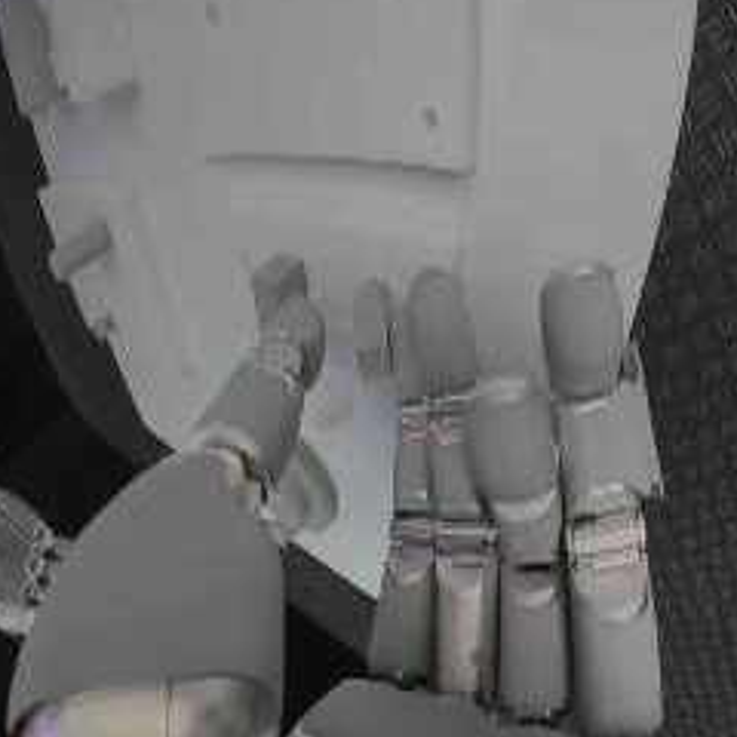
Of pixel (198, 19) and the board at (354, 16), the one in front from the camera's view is the board at (354, 16).
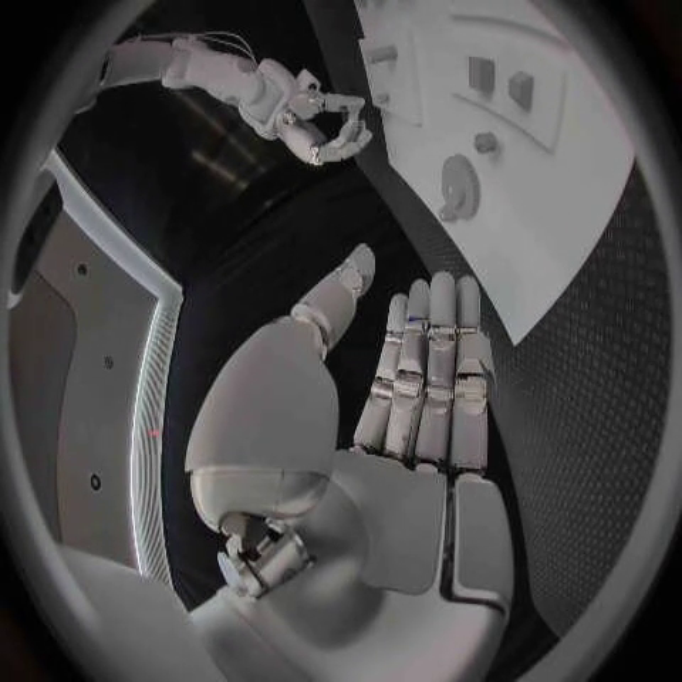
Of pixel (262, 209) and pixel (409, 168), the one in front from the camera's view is pixel (409, 168).
